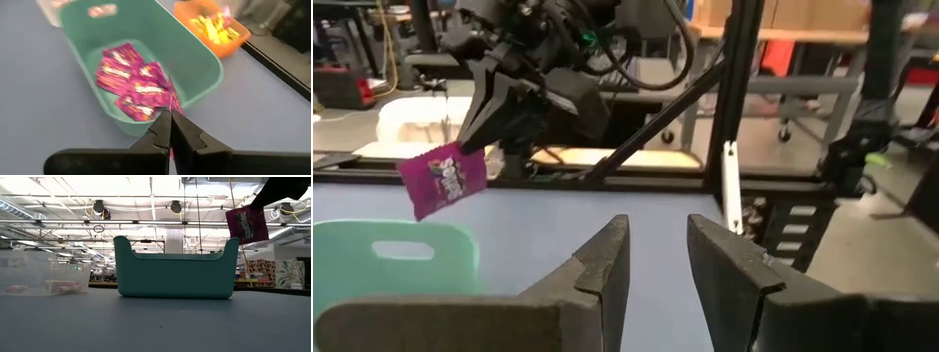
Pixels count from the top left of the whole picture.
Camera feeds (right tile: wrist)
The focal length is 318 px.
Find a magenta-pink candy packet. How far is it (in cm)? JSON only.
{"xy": [443, 181], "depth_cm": 27.6}
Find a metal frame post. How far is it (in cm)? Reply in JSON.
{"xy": [734, 117], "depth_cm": 51.8}
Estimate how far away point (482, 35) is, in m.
0.281
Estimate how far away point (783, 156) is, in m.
2.626
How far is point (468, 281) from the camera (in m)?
0.311
